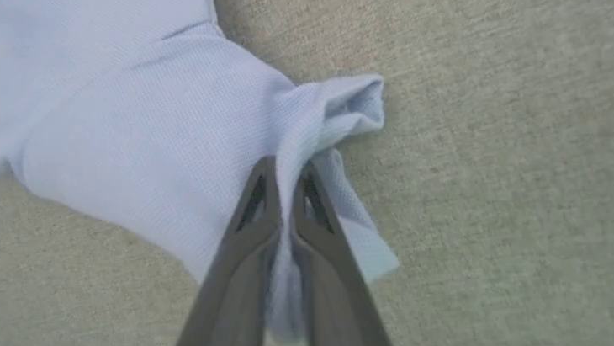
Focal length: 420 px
Question: Am I right that the point at (133, 304) is closer to the camera than the point at (233, 279), or not?
Answer: No

Question: What distance is the point at (549, 176) from the camera at in centimetres? Number only.
Answer: 11.1

Question: 20 cm — is the point at (138, 287) closer than that to the camera?
Answer: Yes

Question: Along the viewing direction, how far away is the point at (82, 17) in centimetres? Number only.
Answer: 14.0

Question: What's the z-distance of the point at (272, 96) from the camera in centimetres? Number only.
Answer: 11.5

